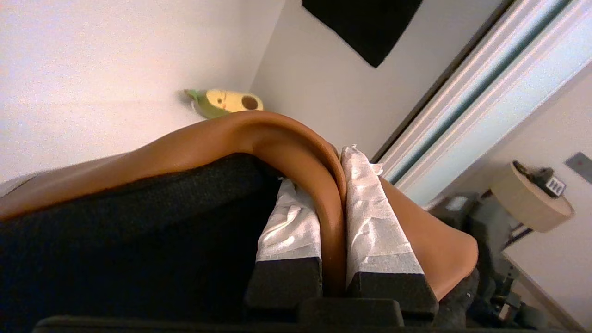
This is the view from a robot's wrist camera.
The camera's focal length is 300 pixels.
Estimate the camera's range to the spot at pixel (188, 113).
The camera sees the spot at pixel (188, 113) at a depth of 34.2 inches.

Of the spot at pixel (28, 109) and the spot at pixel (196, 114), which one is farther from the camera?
Depth comparison of the spot at pixel (196, 114) and the spot at pixel (28, 109): the farther is the spot at pixel (196, 114).

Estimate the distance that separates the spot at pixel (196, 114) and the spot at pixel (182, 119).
The vector from the spot at pixel (196, 114) to the spot at pixel (182, 119) has a length of 1.7 inches.

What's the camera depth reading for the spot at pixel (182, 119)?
Measured from the camera, the spot at pixel (182, 119) is 33.4 inches away.

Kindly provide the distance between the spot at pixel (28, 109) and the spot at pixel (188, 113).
The 3D distance between the spot at pixel (28, 109) and the spot at pixel (188, 113) comes to 13.8 inches.

